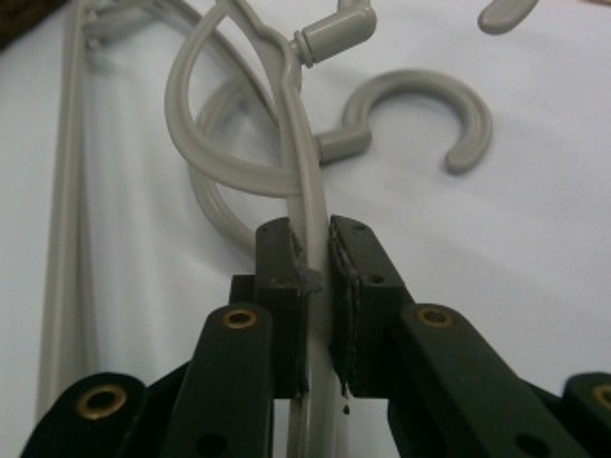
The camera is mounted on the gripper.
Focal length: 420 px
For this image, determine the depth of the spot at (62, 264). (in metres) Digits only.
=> 0.174
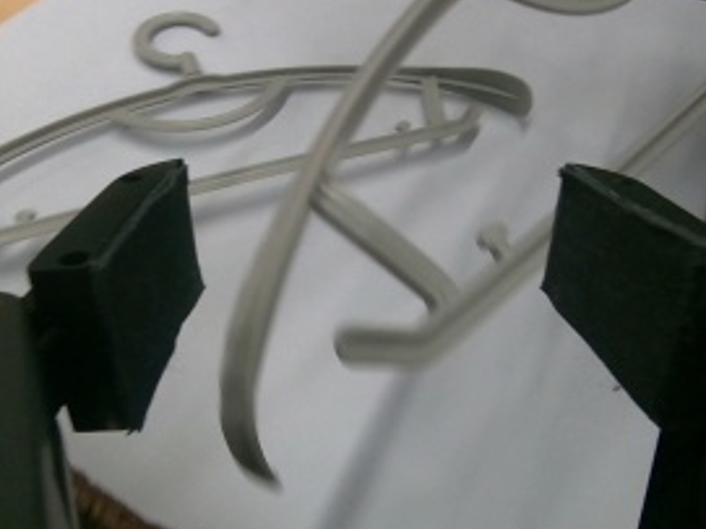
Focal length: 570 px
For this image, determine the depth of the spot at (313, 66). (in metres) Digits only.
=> 0.392
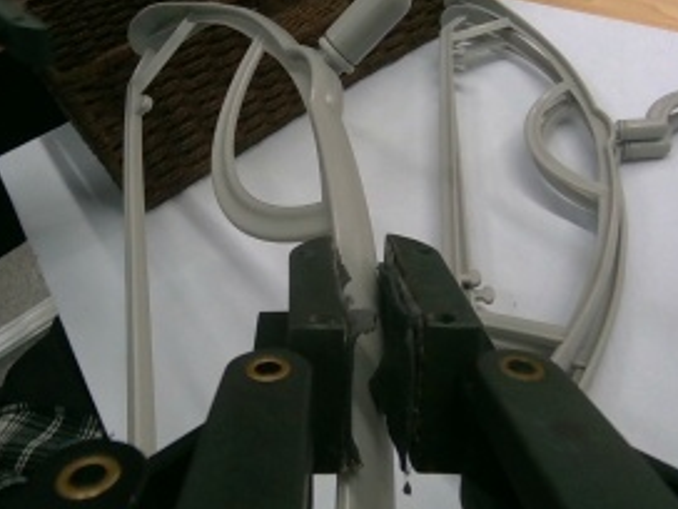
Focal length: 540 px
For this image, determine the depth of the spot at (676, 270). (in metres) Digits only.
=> 0.291
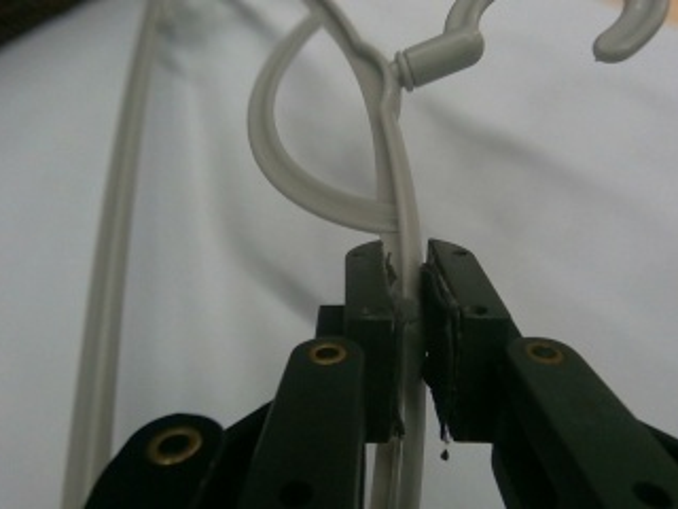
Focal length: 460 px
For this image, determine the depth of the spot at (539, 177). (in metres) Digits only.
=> 0.198
